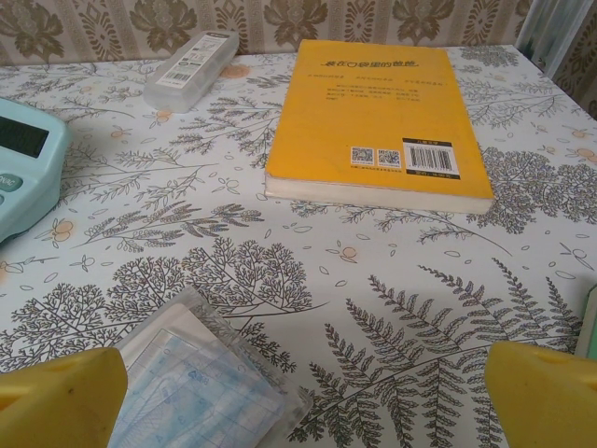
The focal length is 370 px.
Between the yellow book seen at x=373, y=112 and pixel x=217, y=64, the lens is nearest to the yellow book seen at x=373, y=112.
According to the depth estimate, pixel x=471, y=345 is 172 millimeters from the camera.
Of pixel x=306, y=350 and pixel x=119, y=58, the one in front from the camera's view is pixel x=306, y=350.
